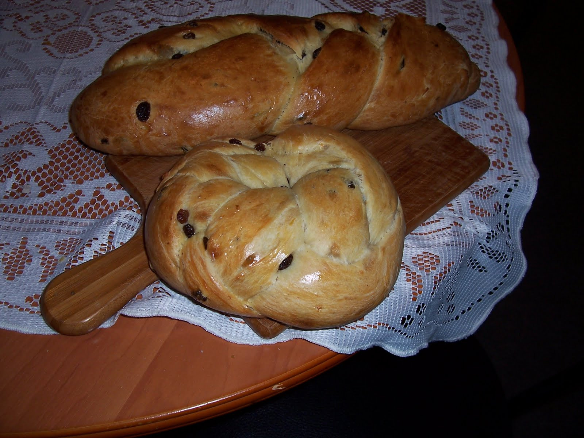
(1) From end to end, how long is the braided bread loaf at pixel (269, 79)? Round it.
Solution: 34 cm
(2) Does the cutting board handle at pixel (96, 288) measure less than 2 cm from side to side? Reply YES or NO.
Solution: NO
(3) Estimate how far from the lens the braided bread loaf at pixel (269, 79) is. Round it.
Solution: 53 cm
